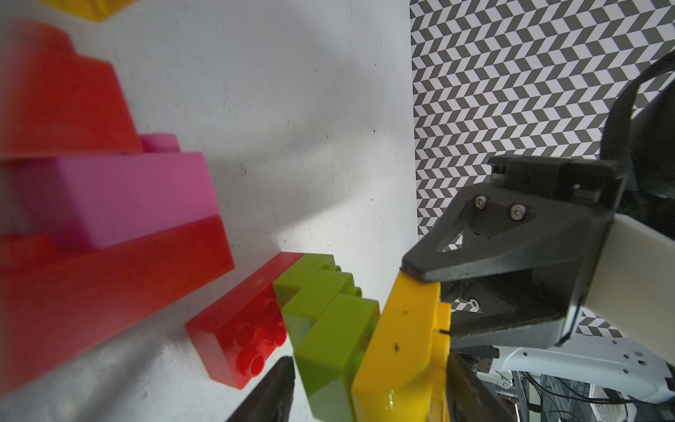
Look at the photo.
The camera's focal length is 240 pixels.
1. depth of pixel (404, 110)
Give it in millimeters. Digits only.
466
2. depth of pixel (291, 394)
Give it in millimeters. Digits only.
87
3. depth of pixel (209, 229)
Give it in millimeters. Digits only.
76
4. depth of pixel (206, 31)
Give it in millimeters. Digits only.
103
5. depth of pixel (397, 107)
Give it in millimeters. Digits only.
420
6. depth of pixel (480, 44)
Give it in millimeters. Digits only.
526
